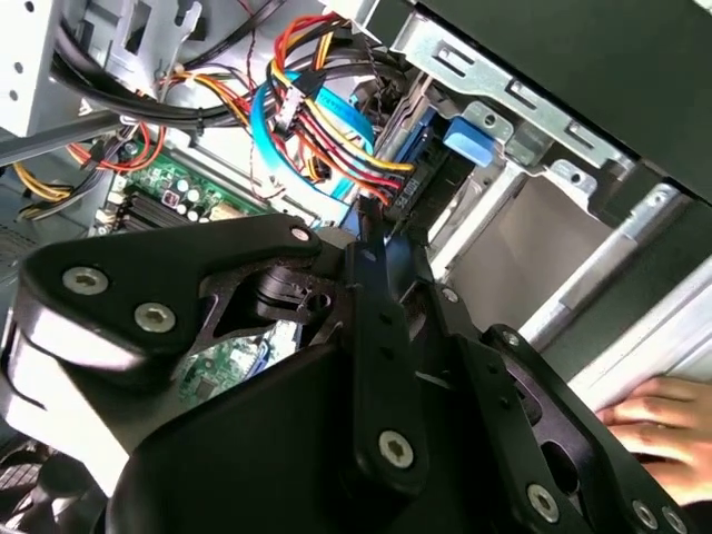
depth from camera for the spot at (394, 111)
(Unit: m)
Maybe 0.249 m.

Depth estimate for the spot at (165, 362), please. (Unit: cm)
It's about 6.6 cm away.

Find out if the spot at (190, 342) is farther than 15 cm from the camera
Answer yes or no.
no

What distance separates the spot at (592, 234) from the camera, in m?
0.164 m, roughly.

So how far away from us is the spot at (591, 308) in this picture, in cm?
It's roughly 15.2 cm from the lens.

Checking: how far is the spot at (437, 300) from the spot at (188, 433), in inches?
Straight line: 3.0 in.

